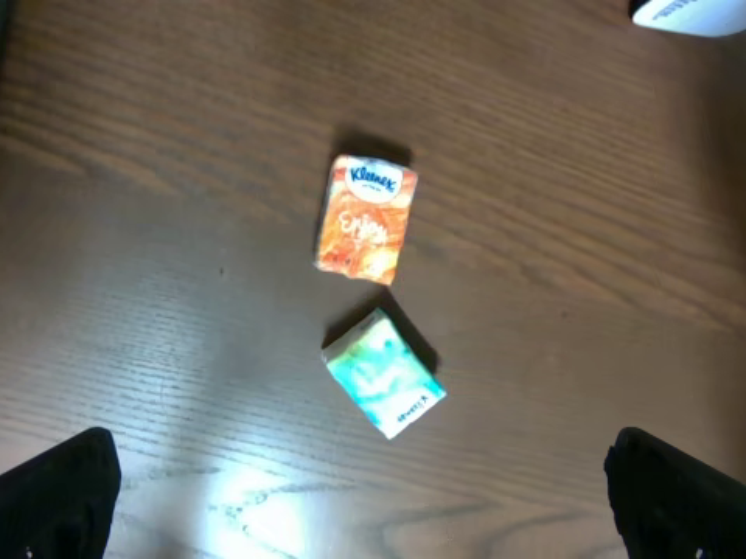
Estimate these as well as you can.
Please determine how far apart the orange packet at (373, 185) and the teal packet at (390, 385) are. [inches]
Roughly 5.2 in.

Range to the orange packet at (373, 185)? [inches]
Estimated at 12.2 in.

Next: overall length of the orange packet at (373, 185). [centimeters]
It comes to about 7.5 cm.

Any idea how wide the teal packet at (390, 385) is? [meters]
About 0.051 m.

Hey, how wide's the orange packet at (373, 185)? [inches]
About 2.0 in across.

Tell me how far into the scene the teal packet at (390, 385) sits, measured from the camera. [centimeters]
Around 33.5 cm.

